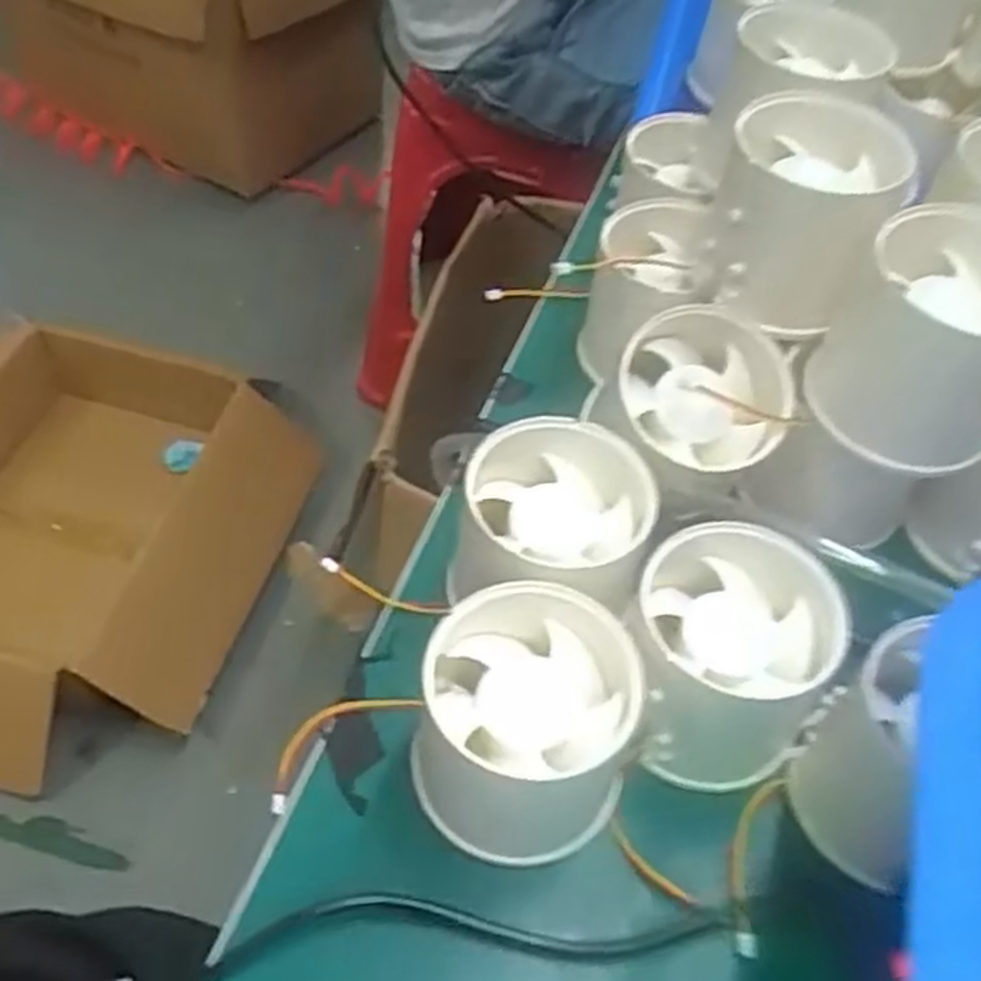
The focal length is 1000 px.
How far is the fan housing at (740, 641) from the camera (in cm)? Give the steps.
Endpoints: (736, 521), (736, 790)
True size ≈ 7.2 cm
Size in the image = 790 − 521 = 269 px
Distance = focal length × true size / size in the image = 1000 × 7.2 / 269 = 26.8 cm
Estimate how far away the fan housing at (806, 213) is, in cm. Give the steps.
Endpoints: (844, 98), (766, 331)
True size ≈ 7.5 cm
Size in the image = √((844 − 766)² + (331 − 98)²) = 246 px
Distance = focal length × true size / size in the image = 1000 × 7.5 / 246 = 30.5 cm
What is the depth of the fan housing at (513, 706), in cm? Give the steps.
Endpoints: (527, 581), (527, 866)
True size ≈ 7.3 cm
Size in the image = 866 − 581 = 285 px
Distance = focal length × true size / size in the image = 1000 × 7.3 / 285 = 25.6 cm
